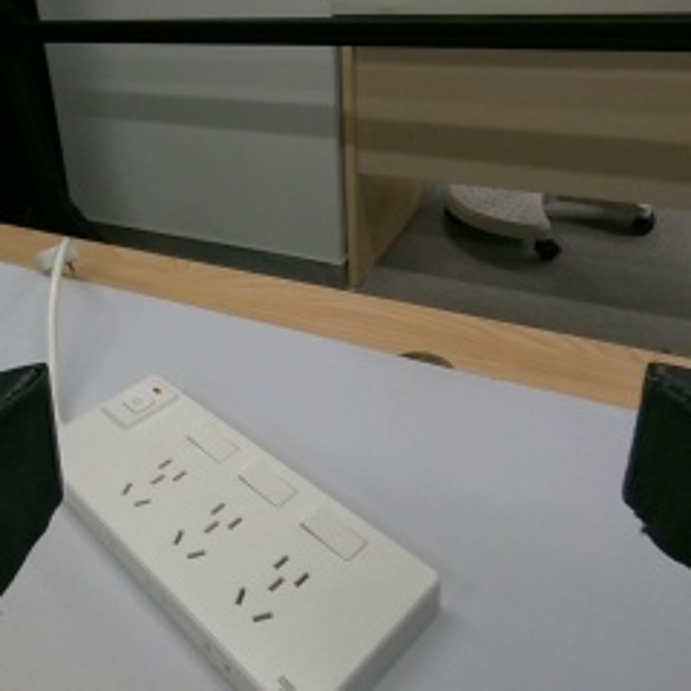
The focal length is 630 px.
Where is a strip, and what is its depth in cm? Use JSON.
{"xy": [234, 545], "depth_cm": 28.1}
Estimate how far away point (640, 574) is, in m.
0.281
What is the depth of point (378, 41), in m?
1.017
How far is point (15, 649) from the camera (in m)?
0.275
